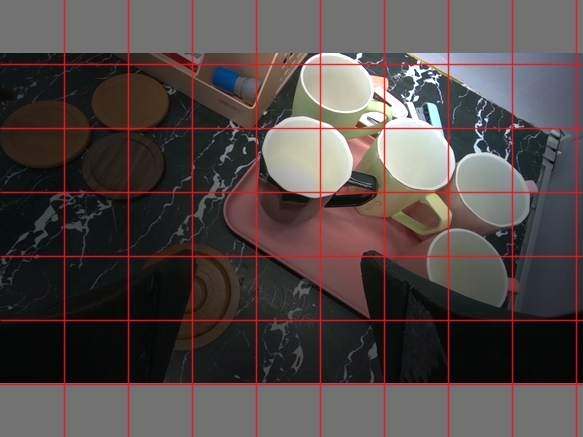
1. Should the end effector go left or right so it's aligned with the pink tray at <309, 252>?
right
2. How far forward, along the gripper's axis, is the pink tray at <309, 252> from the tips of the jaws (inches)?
4.6
